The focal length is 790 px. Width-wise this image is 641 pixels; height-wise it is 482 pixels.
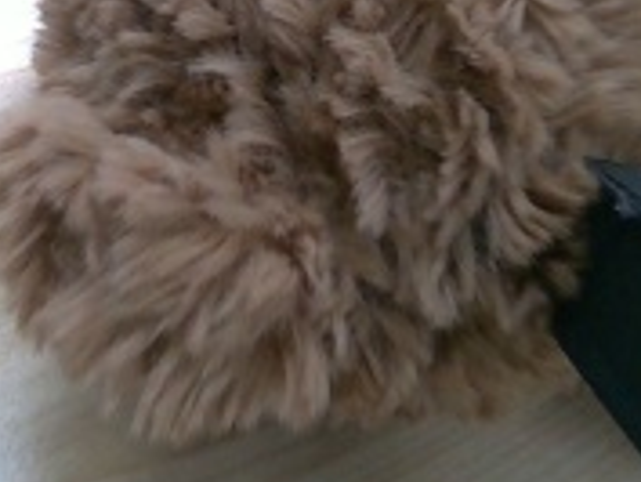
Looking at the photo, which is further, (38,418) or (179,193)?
(38,418)

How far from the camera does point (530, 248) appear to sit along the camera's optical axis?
4.11 inches

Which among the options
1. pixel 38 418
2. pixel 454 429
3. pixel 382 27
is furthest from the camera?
pixel 454 429

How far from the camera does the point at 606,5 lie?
0.345 ft

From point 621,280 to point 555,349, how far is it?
0.022 metres

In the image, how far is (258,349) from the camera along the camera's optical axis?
0.104 metres

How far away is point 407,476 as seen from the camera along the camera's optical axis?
0.172m

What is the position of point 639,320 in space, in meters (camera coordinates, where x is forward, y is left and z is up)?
(0.098, -0.037, -0.009)

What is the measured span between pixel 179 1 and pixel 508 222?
52 millimetres

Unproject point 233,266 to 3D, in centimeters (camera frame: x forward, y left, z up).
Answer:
(9.9, 1.1, -0.3)

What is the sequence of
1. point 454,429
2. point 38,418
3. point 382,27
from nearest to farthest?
point 382,27 → point 38,418 → point 454,429

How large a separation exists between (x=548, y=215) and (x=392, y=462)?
0.285 ft

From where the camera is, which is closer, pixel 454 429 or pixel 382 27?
pixel 382 27

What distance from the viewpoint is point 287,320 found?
102 millimetres

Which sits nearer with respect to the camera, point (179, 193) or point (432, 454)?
point (179, 193)

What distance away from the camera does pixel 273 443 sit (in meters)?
0.168

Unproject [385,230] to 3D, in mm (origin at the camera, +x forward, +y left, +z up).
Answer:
(101, -8, 1)

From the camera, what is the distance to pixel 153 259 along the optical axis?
99mm

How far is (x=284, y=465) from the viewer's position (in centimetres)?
16.6

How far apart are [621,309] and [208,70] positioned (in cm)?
6.0

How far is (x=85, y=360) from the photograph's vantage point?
0.358 ft

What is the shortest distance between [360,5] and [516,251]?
0.037m

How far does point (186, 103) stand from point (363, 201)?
0.029 metres
